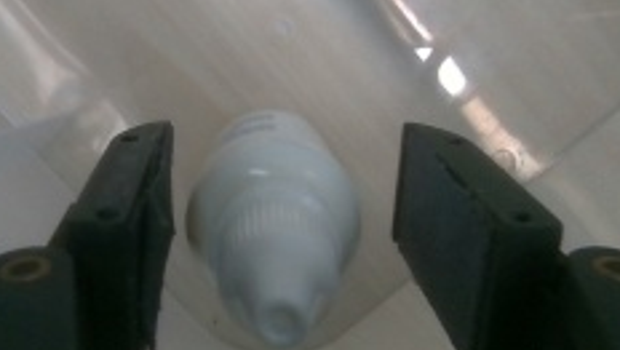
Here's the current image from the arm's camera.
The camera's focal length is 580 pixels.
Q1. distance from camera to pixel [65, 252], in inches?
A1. approximately 2.7 inches

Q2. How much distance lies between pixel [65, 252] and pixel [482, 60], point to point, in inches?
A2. approximately 4.7 inches

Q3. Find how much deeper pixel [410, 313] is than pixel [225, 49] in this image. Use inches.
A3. approximately 1.0 inches

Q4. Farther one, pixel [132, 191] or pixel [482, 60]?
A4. pixel [482, 60]

